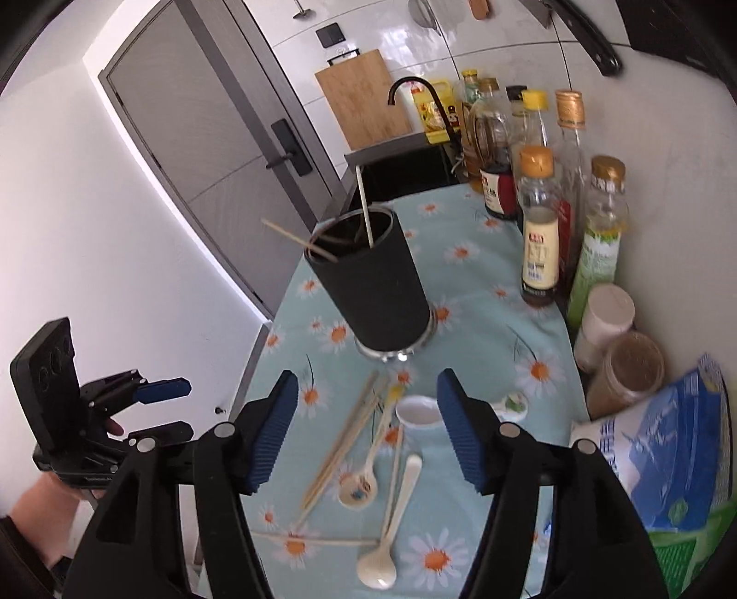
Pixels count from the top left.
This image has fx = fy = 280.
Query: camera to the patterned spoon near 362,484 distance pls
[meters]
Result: approximately 0.262 m
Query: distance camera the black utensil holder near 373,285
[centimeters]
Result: approximately 28.2 cm
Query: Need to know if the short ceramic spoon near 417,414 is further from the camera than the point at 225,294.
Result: no
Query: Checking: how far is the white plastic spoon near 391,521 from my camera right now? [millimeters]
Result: approximately 223 mm
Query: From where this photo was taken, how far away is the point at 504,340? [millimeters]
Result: approximately 315 mm
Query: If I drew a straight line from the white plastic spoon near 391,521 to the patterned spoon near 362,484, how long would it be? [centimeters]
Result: approximately 5.5 cm
